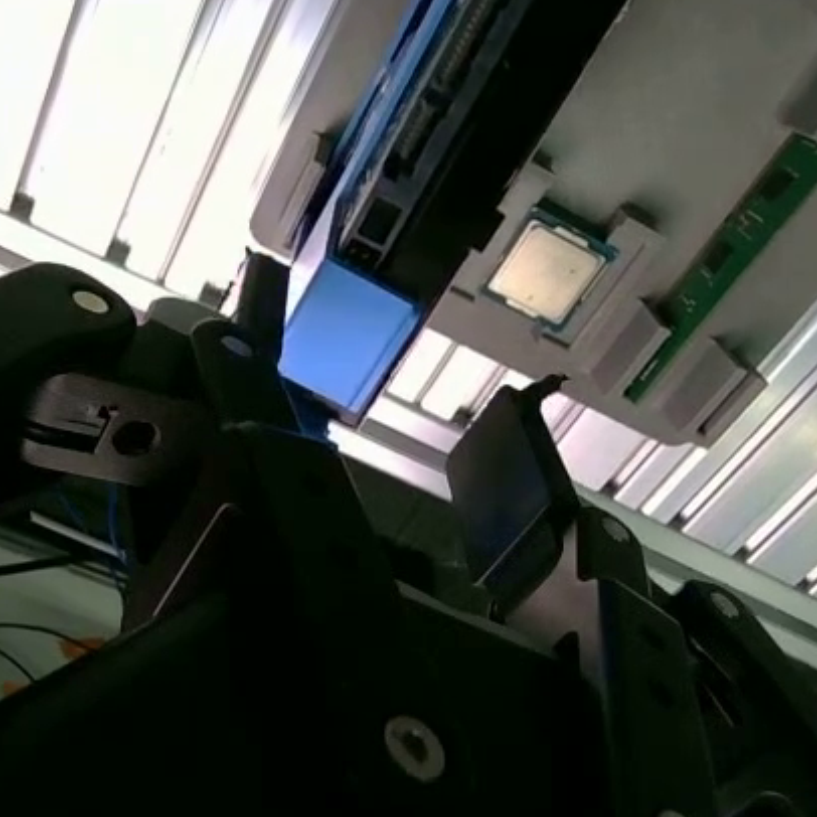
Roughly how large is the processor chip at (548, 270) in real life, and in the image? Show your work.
True size ~ 3.3 cm
Edge pixels: (522, 311), (573, 234)
Apparent size = sqrt((573 - 522)**2 + (311 - 234)**2) = 92 px
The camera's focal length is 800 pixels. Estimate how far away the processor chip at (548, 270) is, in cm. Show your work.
Depth = focal length * true size / apparent size = 800 * 3.3 / 92 = 28.7 cm
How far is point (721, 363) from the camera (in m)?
0.303
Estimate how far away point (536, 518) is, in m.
0.125
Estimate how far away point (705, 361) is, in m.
0.311
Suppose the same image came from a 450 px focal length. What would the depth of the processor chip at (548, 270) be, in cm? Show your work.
Depth = focal length * true size / apparent size = 450 * 3.3 / 92 = 16.1 cm
